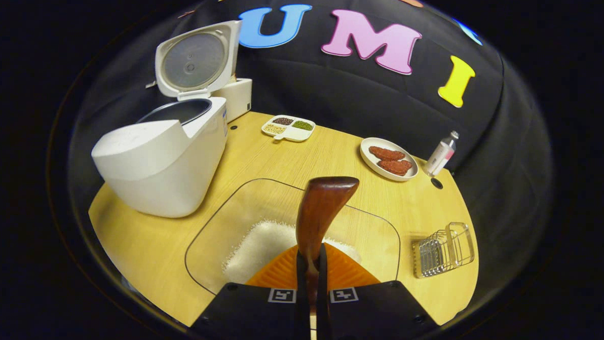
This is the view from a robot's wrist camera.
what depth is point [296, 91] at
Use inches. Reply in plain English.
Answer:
Point [296, 91] is at a depth of 23.5 inches.
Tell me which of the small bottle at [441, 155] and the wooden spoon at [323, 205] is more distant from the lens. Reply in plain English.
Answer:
Of the small bottle at [441, 155] and the wooden spoon at [323, 205], the one with the larger depth is the small bottle.
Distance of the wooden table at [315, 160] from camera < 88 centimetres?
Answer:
yes
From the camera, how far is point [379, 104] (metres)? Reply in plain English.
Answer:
From the lens, point [379, 104] is about 0.537 metres away.
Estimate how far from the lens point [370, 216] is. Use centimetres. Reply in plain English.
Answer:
Seen from the camera, point [370, 216] lies at a depth of 29.0 centimetres.
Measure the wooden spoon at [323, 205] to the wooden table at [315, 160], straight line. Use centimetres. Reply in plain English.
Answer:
A straight line from the wooden spoon at [323, 205] to the wooden table at [315, 160] would be 32.9 centimetres long.
